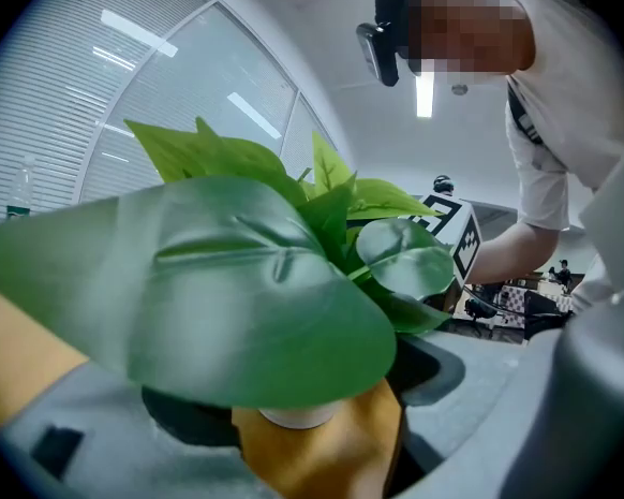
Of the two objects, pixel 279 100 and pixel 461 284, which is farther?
pixel 279 100

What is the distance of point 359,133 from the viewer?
2890 mm

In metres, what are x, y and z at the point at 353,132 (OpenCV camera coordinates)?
(0.828, -2.359, 2.785)

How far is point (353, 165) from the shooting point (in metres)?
2.984

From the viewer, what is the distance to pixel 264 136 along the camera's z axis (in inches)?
41.44

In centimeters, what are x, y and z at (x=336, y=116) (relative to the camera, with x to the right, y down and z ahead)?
(37.1, -206.5, 207.4)

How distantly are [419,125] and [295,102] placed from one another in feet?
7.392

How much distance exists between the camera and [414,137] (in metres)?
2.324

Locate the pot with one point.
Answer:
(291, 414)

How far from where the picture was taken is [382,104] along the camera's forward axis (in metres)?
2.087

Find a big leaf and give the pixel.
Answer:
[248, 288]

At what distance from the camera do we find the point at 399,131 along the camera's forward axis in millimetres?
2397

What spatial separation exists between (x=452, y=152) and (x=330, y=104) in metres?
2.246

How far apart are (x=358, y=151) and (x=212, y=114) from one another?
3.253m

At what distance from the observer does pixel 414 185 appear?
2658mm

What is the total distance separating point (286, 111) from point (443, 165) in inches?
115.17

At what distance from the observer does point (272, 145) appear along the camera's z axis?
1.151 m
